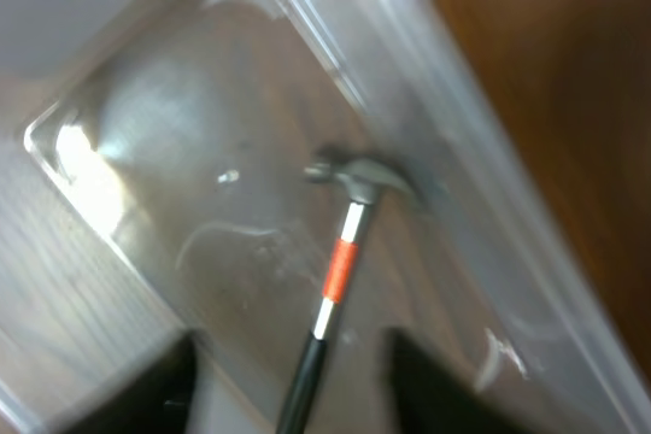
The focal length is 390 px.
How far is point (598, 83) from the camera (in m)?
0.205
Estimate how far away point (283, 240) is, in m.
0.227
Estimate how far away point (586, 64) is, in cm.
20.3
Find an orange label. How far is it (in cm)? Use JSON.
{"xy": [345, 251], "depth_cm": 22.5}
